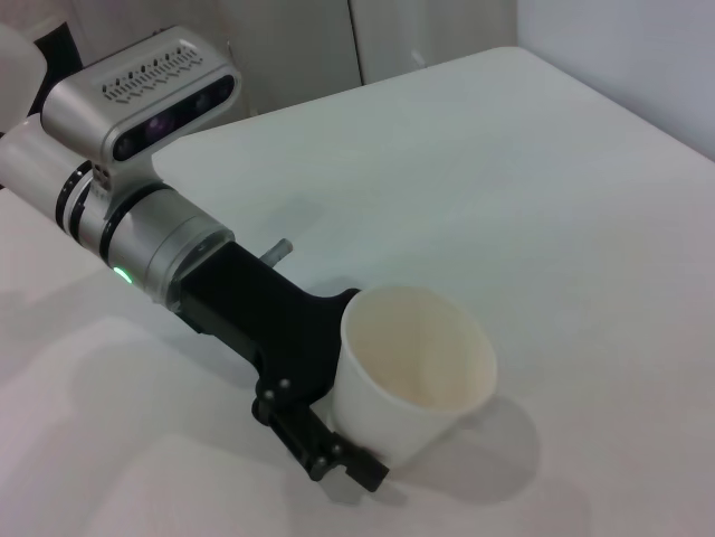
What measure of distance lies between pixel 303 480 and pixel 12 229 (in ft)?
1.41

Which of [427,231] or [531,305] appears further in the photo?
[427,231]

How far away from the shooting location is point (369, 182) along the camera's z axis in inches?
24.61

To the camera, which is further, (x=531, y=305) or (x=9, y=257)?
(x=9, y=257)

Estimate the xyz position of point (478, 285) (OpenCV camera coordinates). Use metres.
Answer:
(0.082, 0.011, 0.490)

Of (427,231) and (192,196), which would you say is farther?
(192,196)

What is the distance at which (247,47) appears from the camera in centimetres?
158.7

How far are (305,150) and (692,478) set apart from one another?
18.59 inches

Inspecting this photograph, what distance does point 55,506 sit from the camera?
0.39 metres

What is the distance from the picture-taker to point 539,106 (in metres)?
0.70

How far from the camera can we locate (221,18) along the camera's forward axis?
154.0 centimetres

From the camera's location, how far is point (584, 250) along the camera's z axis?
50.6 centimetres

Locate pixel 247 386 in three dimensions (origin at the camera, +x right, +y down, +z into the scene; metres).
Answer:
(-0.077, 0.076, 0.442)

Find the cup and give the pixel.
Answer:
[416, 370]

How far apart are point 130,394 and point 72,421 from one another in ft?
0.12

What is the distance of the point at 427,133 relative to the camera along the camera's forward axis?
686mm

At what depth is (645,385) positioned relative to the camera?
401mm

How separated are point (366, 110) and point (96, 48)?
39.89 inches
